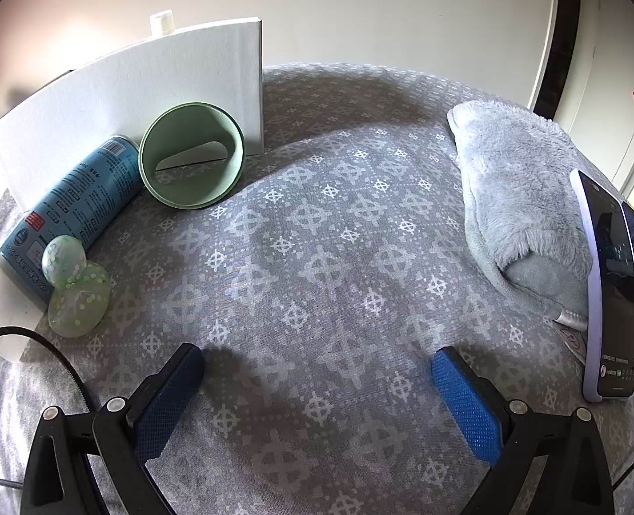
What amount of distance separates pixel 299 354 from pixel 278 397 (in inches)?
0.88

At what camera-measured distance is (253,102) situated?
0.587ft

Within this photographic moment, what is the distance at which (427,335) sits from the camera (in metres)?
0.127

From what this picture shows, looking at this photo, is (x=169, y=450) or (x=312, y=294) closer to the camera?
(x=169, y=450)

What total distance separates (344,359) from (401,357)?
28 mm

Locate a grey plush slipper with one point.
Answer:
(519, 198)

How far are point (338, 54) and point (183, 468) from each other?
64.5 centimetres

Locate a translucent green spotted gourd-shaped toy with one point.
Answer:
[75,287]

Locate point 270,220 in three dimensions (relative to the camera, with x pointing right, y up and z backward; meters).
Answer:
(-0.029, 0.023, -0.170)

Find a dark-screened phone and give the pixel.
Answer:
[610,287]

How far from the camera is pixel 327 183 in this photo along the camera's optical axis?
19.6cm

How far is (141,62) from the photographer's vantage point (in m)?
0.128

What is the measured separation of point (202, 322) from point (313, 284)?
0.061m

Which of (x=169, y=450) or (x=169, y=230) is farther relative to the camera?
(x=169, y=230)

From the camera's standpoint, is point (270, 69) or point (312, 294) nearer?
point (312, 294)

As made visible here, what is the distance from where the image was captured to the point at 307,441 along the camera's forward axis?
9.4cm

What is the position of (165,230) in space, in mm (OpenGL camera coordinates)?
(-103, 19, -165)

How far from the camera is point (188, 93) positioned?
162 mm

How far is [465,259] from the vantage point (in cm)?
16.0

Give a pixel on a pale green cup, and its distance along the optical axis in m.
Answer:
[192, 160], 0.209 m

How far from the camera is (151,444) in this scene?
5.9cm
